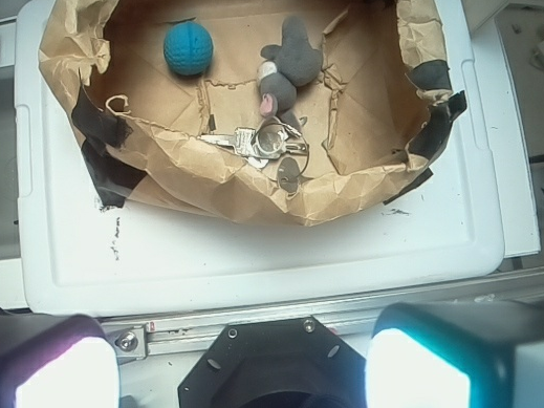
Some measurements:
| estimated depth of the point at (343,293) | 0.29 m |
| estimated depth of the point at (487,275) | 0.31 m |
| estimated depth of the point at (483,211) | 0.31 m |
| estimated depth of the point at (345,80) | 0.31 m |
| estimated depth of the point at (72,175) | 0.28 m |
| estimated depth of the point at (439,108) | 0.20 m |
